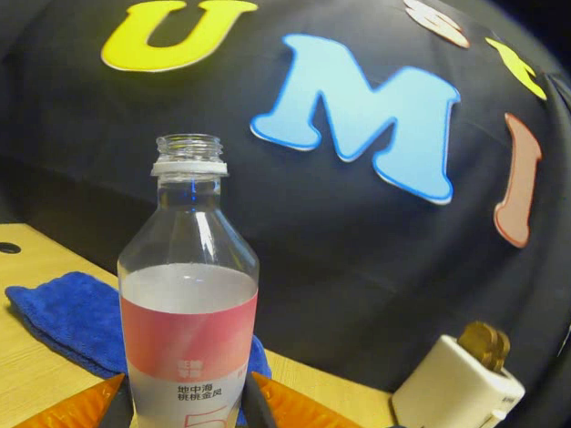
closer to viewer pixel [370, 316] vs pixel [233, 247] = pixel [233, 247]
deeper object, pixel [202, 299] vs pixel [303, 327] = pixel [303, 327]
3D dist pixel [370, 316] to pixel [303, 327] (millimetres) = 121
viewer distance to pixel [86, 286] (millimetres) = 323
